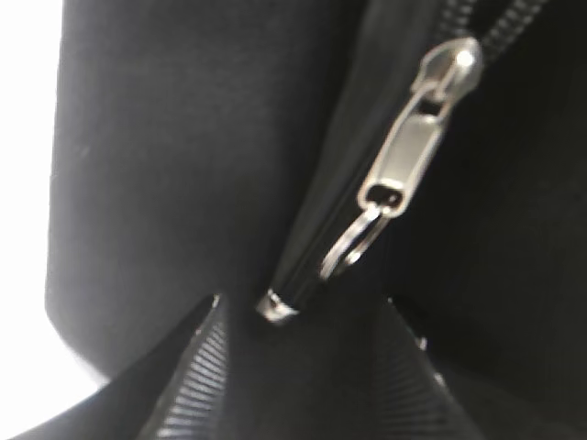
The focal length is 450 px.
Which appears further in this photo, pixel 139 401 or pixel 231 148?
pixel 231 148

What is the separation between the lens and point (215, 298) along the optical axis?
11.4 cm

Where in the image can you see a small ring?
(350,239)

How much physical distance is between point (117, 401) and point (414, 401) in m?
0.054

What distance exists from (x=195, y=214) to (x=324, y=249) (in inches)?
1.80

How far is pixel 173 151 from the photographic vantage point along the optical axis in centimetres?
13.0

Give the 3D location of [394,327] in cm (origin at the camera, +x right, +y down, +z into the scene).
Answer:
(2.2, 2.7, 10.0)

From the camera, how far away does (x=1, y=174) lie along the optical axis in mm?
149

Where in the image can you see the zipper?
[417,137]

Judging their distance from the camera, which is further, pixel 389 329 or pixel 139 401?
pixel 389 329

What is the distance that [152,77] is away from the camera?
0.127 m

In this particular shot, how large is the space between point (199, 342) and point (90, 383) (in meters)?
0.076

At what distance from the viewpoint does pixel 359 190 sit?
0.094 meters

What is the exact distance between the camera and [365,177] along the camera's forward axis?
0.303 feet

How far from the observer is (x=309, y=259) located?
4.24 inches

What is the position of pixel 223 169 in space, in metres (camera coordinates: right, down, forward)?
(-0.021, -0.011, 0.127)

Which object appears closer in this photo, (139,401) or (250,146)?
(139,401)

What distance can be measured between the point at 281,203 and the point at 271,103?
27mm

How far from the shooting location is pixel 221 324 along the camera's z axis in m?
0.106
